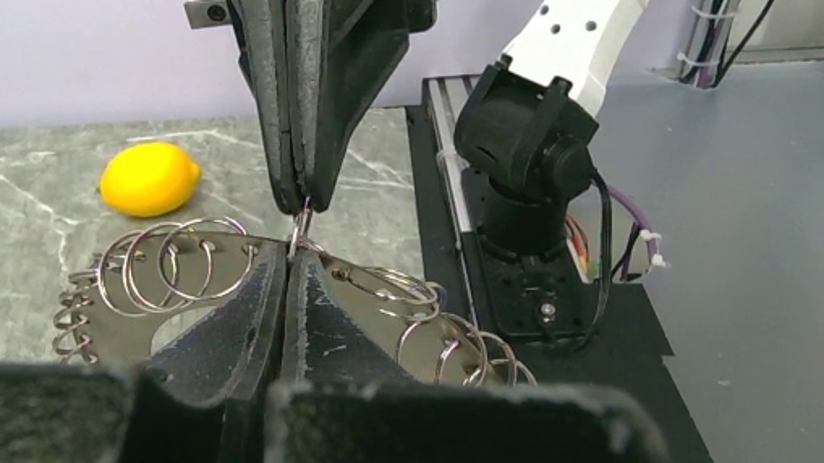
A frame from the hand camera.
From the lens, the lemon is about 56 cm away.
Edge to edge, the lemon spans 9 cm.
